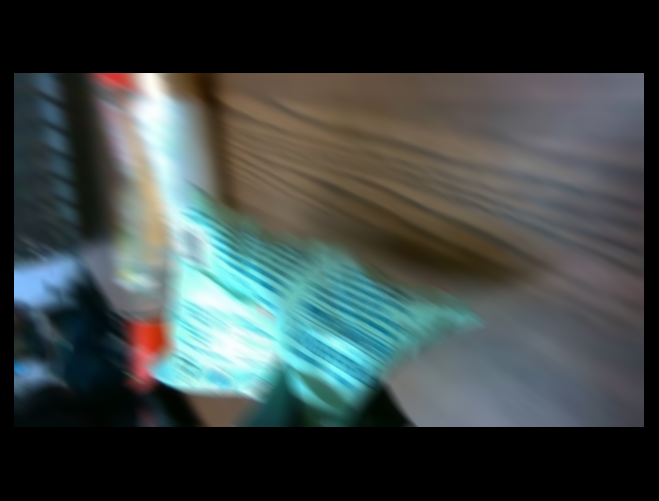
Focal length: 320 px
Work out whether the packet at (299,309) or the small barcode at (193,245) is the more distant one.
small barcode

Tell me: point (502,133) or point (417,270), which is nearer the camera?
point (502,133)

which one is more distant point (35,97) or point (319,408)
point (35,97)

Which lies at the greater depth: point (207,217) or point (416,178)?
point (416,178)

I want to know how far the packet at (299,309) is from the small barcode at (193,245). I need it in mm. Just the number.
48

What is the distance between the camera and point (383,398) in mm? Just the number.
61

